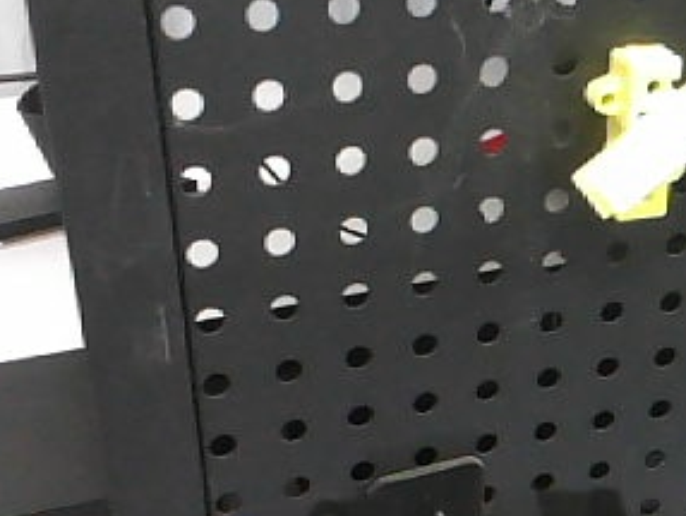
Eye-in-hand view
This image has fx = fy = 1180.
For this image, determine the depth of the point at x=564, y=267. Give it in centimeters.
26.9
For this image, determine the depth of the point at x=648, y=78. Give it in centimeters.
24.3
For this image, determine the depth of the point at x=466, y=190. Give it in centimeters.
25.4
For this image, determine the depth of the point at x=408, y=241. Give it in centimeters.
25.5
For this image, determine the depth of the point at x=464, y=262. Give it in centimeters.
26.2
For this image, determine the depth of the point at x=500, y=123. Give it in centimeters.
24.9
